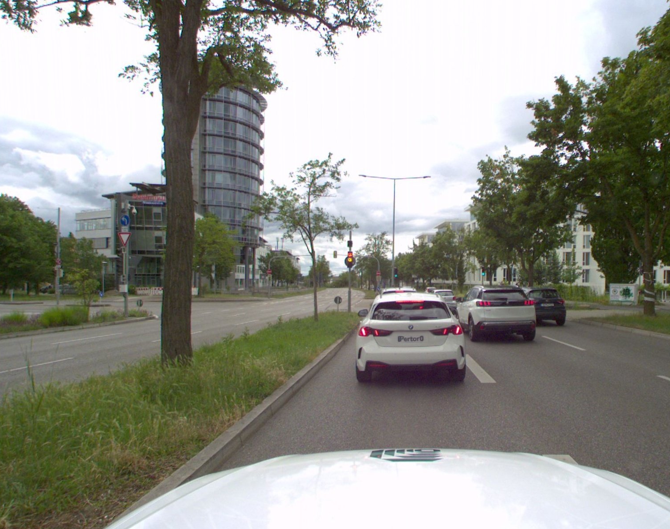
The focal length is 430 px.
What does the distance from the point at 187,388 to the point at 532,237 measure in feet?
94.3

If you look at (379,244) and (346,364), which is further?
(379,244)

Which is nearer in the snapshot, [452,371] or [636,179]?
[452,371]

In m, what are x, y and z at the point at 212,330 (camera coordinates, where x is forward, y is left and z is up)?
(17.22, 4.51, -2.51)

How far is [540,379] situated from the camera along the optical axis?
6508mm

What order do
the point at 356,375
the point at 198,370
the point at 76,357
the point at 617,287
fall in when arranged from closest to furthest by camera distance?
the point at 198,370 → the point at 356,375 → the point at 76,357 → the point at 617,287

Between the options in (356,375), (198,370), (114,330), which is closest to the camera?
(198,370)

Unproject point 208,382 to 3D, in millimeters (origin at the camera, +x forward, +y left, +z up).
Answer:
(6009, 1637, -1571)

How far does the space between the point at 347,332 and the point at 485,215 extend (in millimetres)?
20798

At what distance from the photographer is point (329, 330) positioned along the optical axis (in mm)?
12820

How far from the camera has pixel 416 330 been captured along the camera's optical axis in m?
6.52

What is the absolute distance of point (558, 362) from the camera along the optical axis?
799cm

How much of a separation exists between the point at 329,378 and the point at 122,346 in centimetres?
801

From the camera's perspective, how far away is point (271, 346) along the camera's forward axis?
957 centimetres

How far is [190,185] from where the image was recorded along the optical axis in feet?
23.2

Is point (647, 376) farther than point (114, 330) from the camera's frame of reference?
No

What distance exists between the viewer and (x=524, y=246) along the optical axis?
2980 cm

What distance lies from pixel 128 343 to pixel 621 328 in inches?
614

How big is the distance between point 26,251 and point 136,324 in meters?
40.7

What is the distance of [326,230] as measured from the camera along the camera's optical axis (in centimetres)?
1616

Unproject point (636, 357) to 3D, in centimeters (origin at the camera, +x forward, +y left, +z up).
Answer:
(807, -634, -192)

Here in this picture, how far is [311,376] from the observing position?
24.8 feet

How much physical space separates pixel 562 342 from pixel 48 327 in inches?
762
